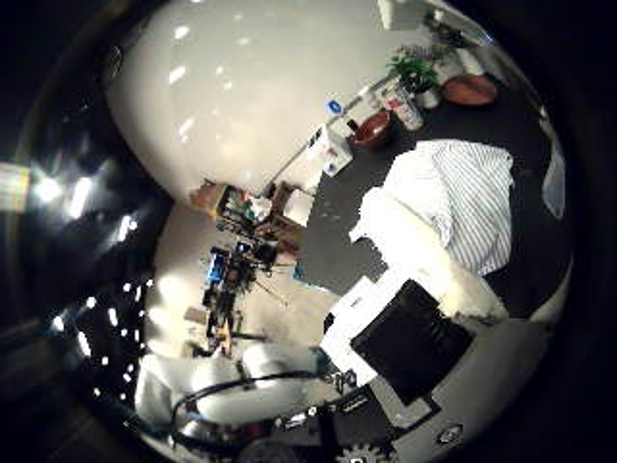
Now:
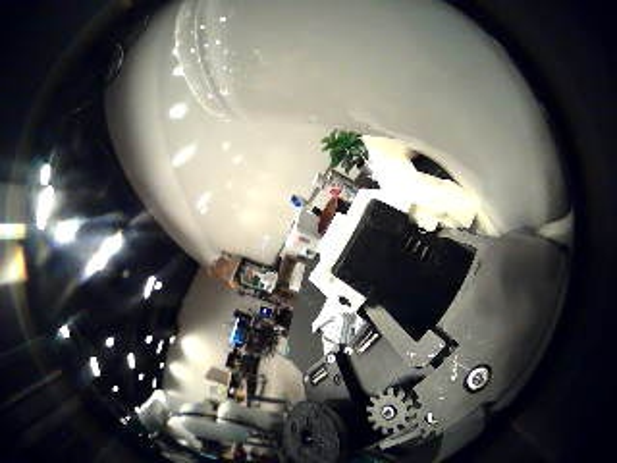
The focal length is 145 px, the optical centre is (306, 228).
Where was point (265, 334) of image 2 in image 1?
[242, 270]
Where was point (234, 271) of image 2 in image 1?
[218, 198]
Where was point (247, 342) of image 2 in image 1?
[224, 278]
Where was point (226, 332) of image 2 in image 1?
[203, 270]
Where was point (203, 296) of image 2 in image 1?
[179, 232]
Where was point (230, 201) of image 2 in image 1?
[233, 110]
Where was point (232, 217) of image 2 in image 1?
[229, 131]
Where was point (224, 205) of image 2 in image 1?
[223, 115]
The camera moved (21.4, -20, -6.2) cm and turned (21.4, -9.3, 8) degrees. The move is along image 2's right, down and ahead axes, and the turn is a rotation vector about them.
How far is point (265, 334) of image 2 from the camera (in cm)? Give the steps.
Match in image 1: (242, 270)
Lens distortion: too large to triangulate
Estimated depth ≈ 382.5 cm
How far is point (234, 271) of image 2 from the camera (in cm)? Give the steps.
Match in image 1: (218, 198)
Lens distortion: too large to triangulate
Estimated depth ≈ 225.6 cm
